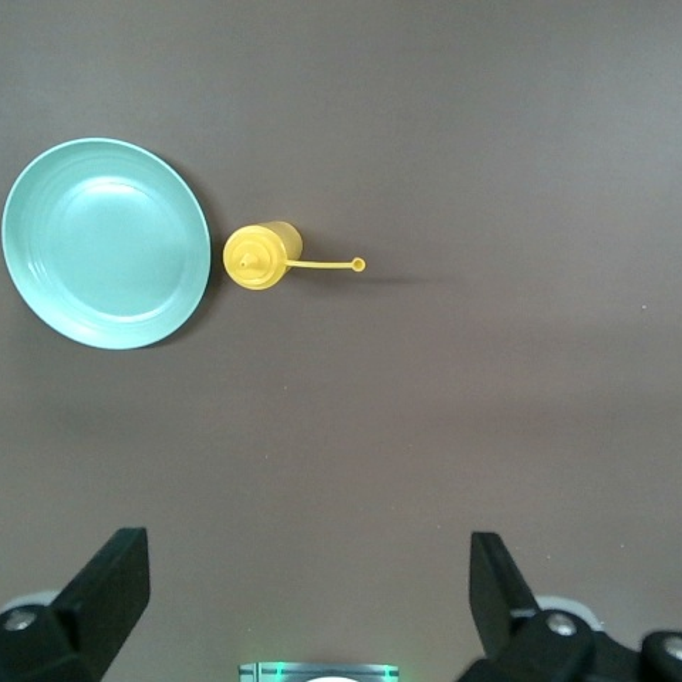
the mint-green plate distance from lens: 0.537 m
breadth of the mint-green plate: 0.199 m
